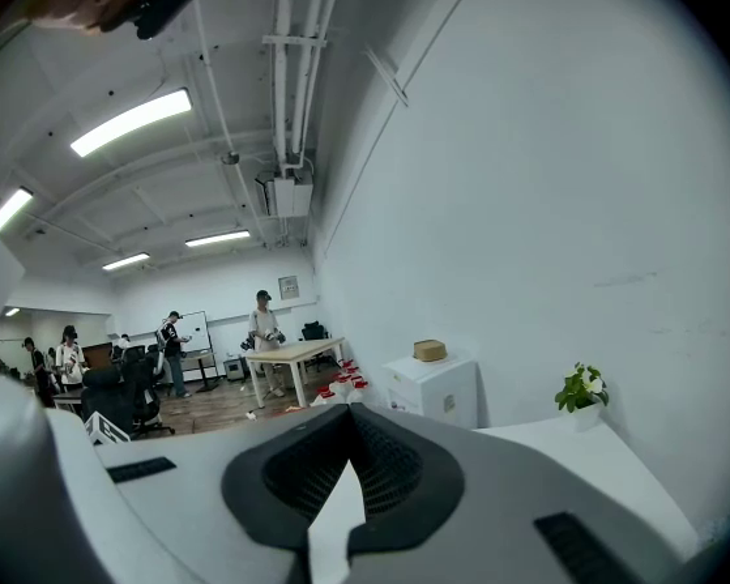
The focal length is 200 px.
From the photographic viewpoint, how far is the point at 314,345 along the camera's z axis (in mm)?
2488

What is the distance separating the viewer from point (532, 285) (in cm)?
49.8

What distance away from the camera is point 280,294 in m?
4.487

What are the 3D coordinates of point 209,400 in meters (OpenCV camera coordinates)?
(-2.627, 1.831, 2.492)

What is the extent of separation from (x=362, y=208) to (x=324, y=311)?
294.0 cm

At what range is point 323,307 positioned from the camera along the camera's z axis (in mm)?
4288

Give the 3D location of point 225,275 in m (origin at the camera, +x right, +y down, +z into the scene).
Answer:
(-3.323, -0.445, 4.067)

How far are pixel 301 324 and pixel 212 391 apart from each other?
2449 millimetres

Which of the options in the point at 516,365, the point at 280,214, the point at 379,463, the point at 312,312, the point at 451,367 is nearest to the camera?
the point at 379,463

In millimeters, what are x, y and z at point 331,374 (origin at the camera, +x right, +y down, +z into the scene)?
(-594, 1464, 3290)

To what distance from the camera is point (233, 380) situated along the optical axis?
3529mm

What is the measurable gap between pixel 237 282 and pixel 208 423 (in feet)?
10.635

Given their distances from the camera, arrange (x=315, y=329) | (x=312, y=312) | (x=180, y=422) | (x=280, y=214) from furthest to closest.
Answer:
(x=312, y=312)
(x=315, y=329)
(x=280, y=214)
(x=180, y=422)

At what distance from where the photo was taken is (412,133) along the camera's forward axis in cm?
84.2

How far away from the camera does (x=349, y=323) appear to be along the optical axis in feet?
8.233

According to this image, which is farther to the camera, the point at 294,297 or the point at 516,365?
the point at 294,297

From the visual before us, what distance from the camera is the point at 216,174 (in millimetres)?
2298

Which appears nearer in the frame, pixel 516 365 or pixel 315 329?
pixel 516 365

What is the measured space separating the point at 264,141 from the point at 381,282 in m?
2.531

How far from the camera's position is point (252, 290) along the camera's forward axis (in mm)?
4256

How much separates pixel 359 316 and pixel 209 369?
408.9 cm

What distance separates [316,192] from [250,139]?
136.7cm

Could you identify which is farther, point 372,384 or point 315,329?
point 315,329
